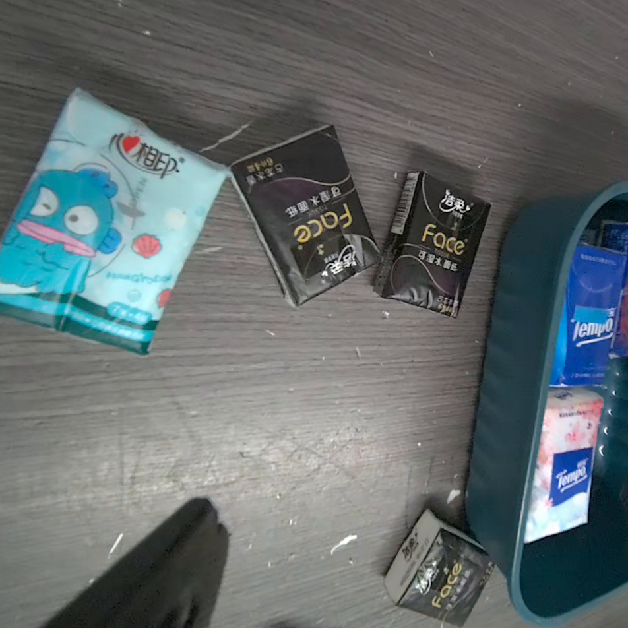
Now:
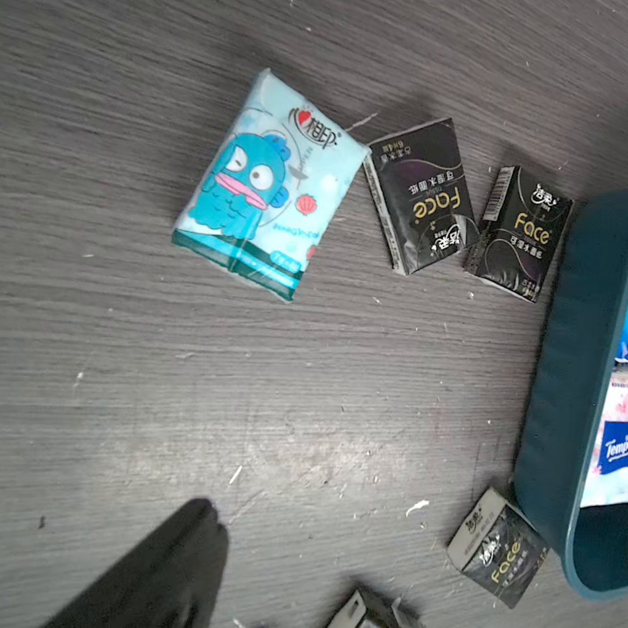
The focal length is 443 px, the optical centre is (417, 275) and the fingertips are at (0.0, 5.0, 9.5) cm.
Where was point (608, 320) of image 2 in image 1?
[539, 345]
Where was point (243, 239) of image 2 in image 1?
[69, 294]
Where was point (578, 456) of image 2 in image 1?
[519, 489]
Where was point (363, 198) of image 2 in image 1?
[241, 222]
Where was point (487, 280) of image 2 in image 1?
[396, 300]
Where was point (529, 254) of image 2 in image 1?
[442, 268]
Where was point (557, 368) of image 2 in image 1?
[491, 391]
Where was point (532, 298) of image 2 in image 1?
[451, 313]
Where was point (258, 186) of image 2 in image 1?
[78, 231]
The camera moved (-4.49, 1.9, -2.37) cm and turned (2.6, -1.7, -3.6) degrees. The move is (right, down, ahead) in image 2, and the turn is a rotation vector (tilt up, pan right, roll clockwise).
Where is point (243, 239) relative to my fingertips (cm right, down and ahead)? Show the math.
Match in image 1: (69, 294)
Lens distortion: small
Corrected for the turn = (69, 294) rotated by (-2.6, 1.7, 3.6) degrees = (88, 292)
Disparity in x = 88 - 243 = -155 px
Pixels from centre = 88 - 417 = -329 px
Depth = (focal length * move right - pixels from centre * move ahead) / disparity = (443 * (-4.49) - (-329) * (-2.37)) / (-155) = (-1989.07 - 779.73) / (-155) = -2768.8 / (-155) = 17.9 cm
Right of the camera: about -7.1 cm
Down from the camera: about -1.3 cm
Offset = (right, down, depth) - fingertips = (-7.1, -1.3, 17.9) - (0.0, 5.0, 9.5) = (-7.1, -6.3, 8.4) cm
Between the fingers? no
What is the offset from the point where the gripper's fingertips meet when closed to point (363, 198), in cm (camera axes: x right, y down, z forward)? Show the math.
Match in image 1: (241, 222)
Lens distortion: small
Corrected for the turn = (241, 222) rotated by (-2.6, 1.7, 3.6) degrees = (260, 232)
Disparity in x = 260 - 363 = -103 px
Pixels from centre = 260 - 417 = -157 px
Depth = (focal length * move right - pixels from centre * move ahead) / disparity = (443 * (-4.49) - (-157) * (-2.37)) / (-103) = (-1989.07 - 372.09) / (-103) = -2361.16 / (-103) = 22.9 cm
Right of the camera: about -2.8 cm
Down from the camera: about -3.7 cm
Offset = (right, down, depth) - fingertips = (-2.8, -3.7, 22.9) - (0.0, 5.0, 9.5) = (-2.8, -8.7, 13.4) cm
Between the fingers? no
